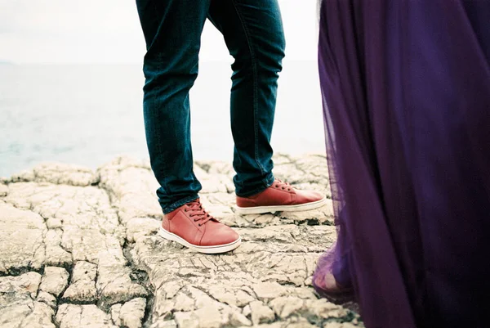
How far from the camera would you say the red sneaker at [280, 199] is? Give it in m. 2.08 m
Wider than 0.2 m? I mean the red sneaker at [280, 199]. no
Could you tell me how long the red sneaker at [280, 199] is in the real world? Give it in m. 0.28 m
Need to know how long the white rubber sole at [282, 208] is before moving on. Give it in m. 0.29 m
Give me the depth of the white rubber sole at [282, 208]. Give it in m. 2.10 m
